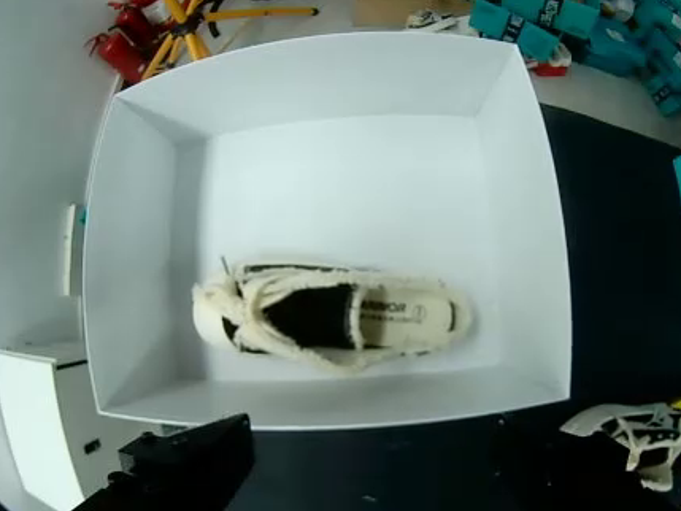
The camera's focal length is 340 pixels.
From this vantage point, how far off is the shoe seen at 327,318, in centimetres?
approx. 28.9 cm
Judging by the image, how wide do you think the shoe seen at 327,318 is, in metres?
approx. 0.082 m
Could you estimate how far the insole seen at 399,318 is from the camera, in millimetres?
approx. 315 mm
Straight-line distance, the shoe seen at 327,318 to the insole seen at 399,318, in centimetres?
approx. 6.9 cm
